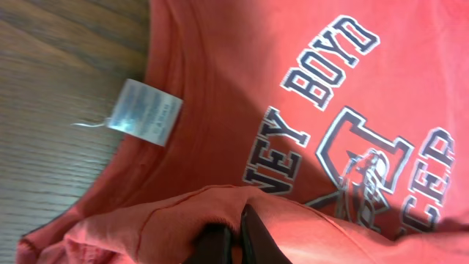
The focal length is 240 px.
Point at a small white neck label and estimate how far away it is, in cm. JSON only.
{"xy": [145, 112], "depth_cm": 14.9}
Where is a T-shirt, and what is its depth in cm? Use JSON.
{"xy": [323, 120], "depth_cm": 20.0}
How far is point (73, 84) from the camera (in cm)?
13.6
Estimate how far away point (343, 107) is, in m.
0.206
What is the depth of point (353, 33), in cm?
20.3
